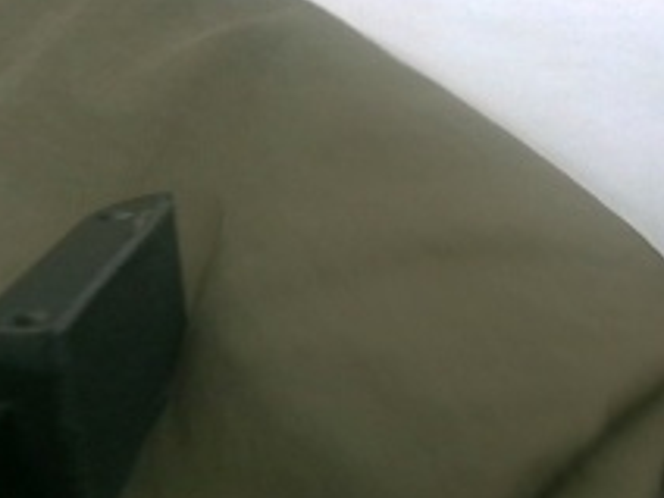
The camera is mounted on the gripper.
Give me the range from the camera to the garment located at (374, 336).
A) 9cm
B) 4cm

A) 9cm

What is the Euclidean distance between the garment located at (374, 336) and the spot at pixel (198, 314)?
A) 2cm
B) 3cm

B) 3cm

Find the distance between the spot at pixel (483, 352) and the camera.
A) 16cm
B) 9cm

B) 9cm

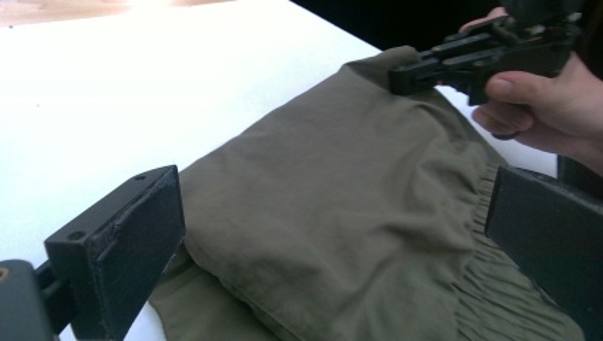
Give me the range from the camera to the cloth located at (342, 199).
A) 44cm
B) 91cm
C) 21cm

C) 21cm

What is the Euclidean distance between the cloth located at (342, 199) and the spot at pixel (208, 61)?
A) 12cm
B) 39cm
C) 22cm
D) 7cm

C) 22cm

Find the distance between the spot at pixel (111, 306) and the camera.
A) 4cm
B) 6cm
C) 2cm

B) 6cm

